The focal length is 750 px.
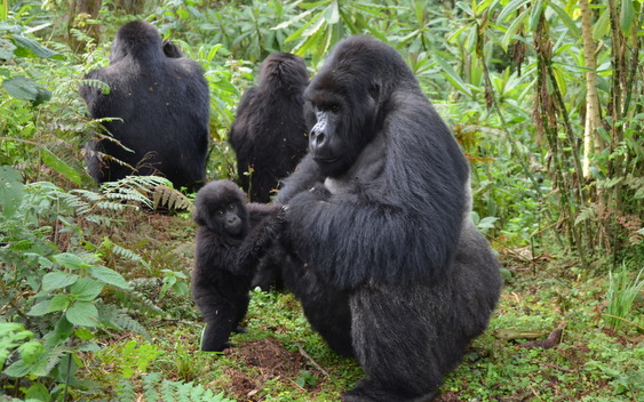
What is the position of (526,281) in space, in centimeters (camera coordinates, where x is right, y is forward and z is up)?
(135, 496, -53)

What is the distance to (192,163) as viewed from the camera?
659 cm

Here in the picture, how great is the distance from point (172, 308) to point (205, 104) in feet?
9.06

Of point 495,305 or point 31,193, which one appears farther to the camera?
point 495,305

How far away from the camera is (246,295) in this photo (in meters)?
3.88

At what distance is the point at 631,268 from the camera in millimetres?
4666

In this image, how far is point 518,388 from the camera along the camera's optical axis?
3.49 meters

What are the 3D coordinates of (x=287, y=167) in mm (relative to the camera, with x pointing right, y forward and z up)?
(-281, 6156, 276)

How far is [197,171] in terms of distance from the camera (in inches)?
263

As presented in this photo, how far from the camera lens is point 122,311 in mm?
2862

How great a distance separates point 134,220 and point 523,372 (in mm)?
2748

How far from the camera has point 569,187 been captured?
195 inches

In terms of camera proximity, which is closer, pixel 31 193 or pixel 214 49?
pixel 31 193

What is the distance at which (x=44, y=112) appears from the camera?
15.1 feet

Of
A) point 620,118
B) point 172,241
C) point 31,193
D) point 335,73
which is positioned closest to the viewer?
point 31,193

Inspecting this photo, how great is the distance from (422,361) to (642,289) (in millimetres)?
1699

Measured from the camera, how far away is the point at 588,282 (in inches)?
183

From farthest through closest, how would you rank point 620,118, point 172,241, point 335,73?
1. point 172,241
2. point 620,118
3. point 335,73

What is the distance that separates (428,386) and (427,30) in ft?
16.9

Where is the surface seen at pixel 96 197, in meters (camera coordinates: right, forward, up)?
(-0.93, 3.10, 0.02)

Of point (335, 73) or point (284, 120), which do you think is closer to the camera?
point (335, 73)

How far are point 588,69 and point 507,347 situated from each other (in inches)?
71.0

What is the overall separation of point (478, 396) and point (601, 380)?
0.60m
